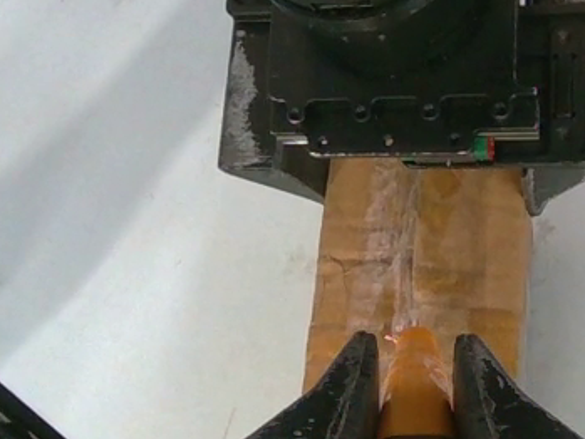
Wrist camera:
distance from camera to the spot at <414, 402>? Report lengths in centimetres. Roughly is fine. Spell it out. Twelve centimetres
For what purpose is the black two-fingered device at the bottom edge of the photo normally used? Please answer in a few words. Grasping and holding objects.
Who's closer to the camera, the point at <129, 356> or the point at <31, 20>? The point at <129, 356>
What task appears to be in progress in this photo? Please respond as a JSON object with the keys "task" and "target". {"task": "using a held orange tool on a taped surface, possibly to cut the tape", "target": "brown cardboard"}
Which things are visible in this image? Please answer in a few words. Black robotic hardware, gripper fingers, an orange object, taped brown cardboard, a white surface.
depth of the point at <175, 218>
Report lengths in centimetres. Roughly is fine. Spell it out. Forty-seven centimetres
